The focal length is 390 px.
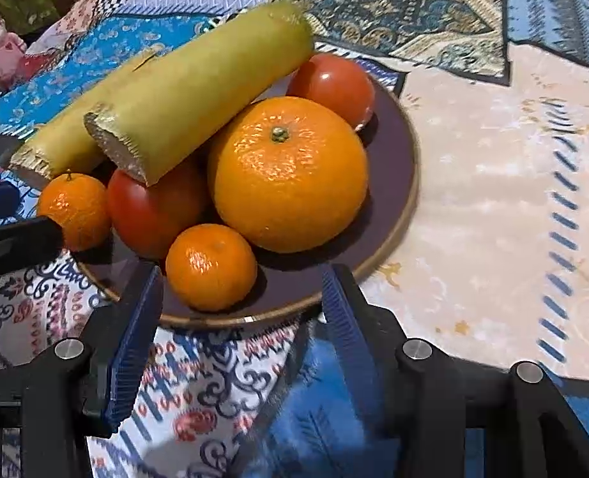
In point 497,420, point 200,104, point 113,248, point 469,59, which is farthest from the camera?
point 469,59

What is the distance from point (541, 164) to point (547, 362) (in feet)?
0.299

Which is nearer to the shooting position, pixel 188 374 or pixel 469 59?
pixel 188 374

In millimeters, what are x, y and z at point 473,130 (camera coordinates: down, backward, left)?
(-53, -187, -95)

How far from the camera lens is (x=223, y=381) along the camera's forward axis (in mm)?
152

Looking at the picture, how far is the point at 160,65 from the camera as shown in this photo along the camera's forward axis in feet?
0.416

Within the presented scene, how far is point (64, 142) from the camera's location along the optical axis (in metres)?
0.169

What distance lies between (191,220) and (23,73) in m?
0.906

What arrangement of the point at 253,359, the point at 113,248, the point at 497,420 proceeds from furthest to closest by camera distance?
1. the point at 113,248
2. the point at 253,359
3. the point at 497,420

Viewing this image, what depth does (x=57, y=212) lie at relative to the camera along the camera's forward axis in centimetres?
15.1

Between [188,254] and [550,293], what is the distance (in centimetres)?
15.0

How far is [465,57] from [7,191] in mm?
309

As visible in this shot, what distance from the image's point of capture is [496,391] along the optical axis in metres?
0.075

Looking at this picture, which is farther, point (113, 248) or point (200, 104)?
point (113, 248)

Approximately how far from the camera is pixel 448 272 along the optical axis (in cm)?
16.1

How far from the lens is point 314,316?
16.3 cm

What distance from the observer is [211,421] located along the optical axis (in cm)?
14.4

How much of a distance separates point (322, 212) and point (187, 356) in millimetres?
82

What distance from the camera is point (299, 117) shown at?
0.150m

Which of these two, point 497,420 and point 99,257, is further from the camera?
point 99,257

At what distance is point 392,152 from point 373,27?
153 mm

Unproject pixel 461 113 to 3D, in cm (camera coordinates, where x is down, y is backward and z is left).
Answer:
(-6.5, -19.6, -9.4)

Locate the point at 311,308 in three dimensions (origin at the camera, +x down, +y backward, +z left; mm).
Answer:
(29, -165, -7)
